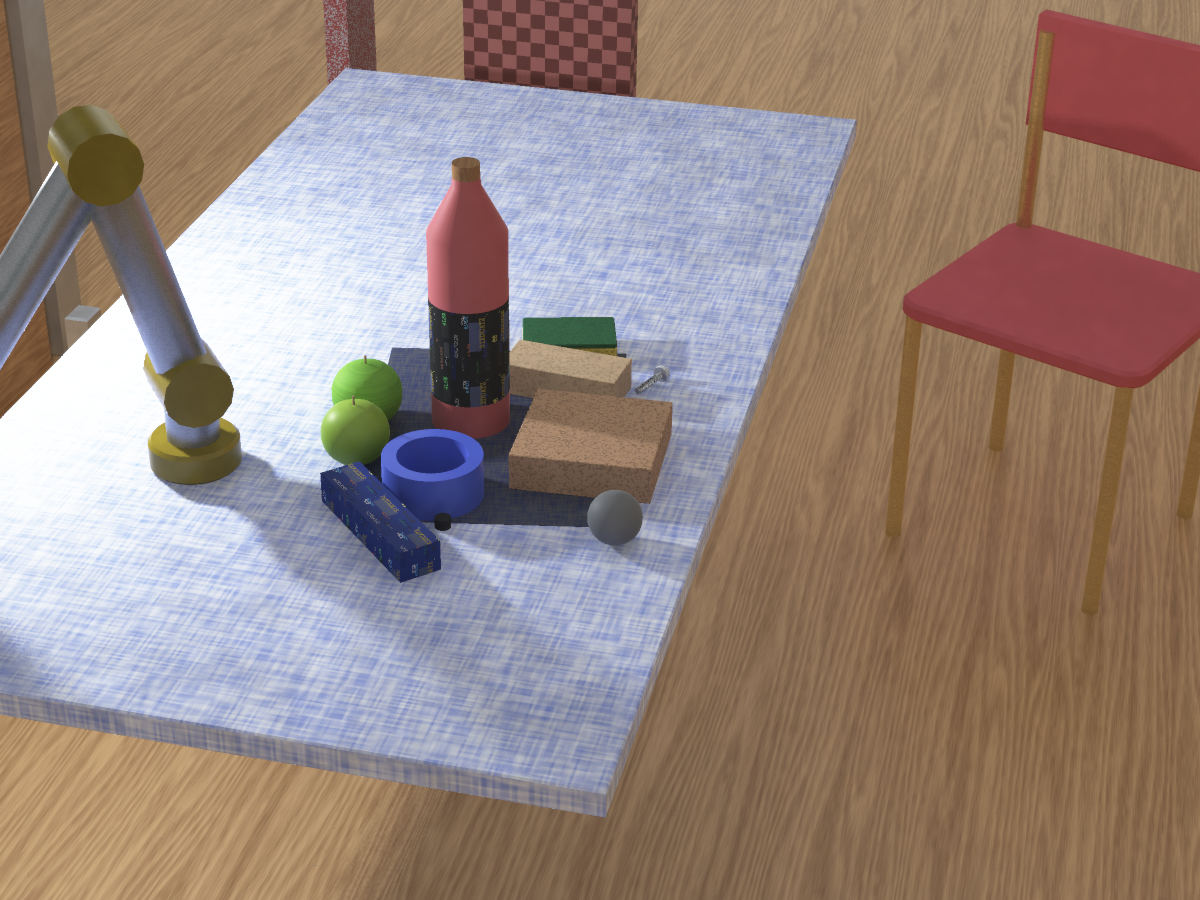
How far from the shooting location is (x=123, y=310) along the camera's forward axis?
2619 millimetres

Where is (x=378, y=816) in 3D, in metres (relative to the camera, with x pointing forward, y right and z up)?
(3.089, -0.321, -0.532)

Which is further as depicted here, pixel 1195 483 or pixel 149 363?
pixel 1195 483

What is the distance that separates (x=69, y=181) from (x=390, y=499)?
0.448 meters

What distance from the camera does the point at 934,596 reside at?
3592 millimetres

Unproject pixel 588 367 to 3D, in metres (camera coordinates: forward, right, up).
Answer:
(2.425, -0.013, 0.094)

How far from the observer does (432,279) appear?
2.283 m

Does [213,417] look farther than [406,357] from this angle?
No

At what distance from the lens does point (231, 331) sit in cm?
257.5

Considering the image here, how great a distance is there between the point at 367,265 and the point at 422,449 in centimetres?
53.1

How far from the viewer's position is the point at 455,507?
2.214m

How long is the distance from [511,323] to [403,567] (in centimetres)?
57.1

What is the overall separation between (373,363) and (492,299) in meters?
0.167

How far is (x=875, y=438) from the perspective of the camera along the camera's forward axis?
4.045 meters

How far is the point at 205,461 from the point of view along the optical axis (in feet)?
7.398

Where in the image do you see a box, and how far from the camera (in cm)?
(566, 370), 241.9 cm

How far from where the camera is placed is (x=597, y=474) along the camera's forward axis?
224.1 cm
